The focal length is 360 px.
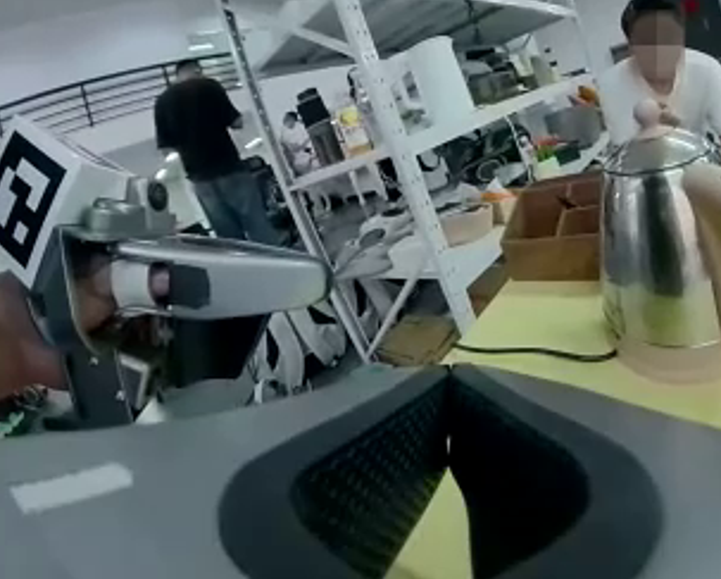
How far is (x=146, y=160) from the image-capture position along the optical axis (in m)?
5.32

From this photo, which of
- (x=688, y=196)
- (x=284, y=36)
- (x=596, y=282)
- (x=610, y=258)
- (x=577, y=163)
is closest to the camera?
(x=688, y=196)

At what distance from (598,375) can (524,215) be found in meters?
0.33

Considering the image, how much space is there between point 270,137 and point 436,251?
71.6 centimetres

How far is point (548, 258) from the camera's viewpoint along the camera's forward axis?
0.47m

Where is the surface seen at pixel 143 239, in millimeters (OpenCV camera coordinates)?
(-129, -24, 210)

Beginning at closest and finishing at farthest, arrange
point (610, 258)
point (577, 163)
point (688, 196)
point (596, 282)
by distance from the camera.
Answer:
point (688, 196), point (610, 258), point (596, 282), point (577, 163)

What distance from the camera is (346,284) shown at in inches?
57.99

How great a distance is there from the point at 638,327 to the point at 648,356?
29 millimetres

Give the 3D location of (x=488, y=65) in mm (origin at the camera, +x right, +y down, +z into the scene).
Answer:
(612, -1113, 1488)

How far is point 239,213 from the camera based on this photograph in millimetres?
2296

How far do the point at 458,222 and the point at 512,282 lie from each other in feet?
1.73

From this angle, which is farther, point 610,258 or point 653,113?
point 610,258

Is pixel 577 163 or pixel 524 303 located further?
pixel 577 163

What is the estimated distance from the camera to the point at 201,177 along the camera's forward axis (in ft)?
7.19

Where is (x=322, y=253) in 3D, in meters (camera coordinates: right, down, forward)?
(-0.138, -0.125, 1.321)

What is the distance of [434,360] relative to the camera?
1320 millimetres

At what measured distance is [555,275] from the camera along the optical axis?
47.8 cm

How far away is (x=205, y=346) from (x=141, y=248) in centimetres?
7.6

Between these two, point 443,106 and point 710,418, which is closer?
point 710,418

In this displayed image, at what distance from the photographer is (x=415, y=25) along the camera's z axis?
110.6cm

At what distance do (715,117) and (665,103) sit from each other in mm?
191

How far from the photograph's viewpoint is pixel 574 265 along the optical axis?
0.45 m
